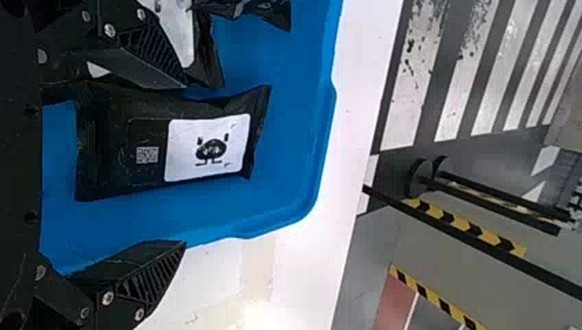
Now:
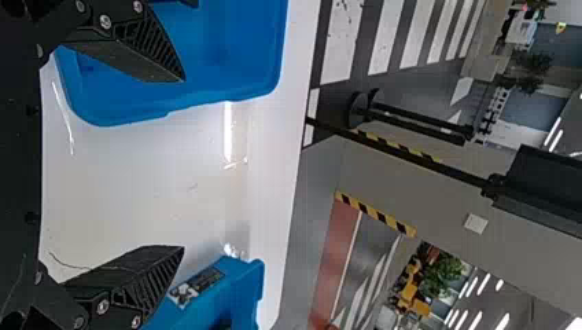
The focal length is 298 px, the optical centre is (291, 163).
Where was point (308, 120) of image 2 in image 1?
[364, 188]
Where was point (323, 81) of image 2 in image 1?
[383, 147]
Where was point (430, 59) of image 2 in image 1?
[507, 126]
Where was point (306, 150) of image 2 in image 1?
[361, 218]
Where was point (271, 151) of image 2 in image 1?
[305, 268]
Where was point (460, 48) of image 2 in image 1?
[544, 115]
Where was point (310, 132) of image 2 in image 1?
[366, 201]
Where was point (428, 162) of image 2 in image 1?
[508, 256]
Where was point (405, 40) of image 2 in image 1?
[478, 106]
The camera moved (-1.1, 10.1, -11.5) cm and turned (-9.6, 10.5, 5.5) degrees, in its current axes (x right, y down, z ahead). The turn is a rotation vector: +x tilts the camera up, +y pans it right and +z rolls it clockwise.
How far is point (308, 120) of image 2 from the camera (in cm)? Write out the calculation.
In image 1: (364, 188)
Lens distortion: small
With the camera's turn undone = (364, 188) rotated by (9.6, -10.5, -5.5) degrees = (308, 134)
Shift in y = 134 - 120 = 14 px
Pixels from centre = 134 - 163 = -29 px
Depth = (focal length * move down - pixels from centre * move ahead) / shift = (298 * 10.1 - (-29) * (-11.5)) / 14 = (3009.8 - 333.5) / 14 = 2676.3 / 14 = 191.2 cm
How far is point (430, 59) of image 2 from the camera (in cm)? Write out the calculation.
In image 1: (507, 126)
Lens distortion: small
With the camera's turn undone = (507, 126) rotated by (9.6, -10.5, -5.5) degrees = (433, 63)
Shift in y = 63 - 59 = 4 px, too small to triangulate
Depth: about 379.7 cm
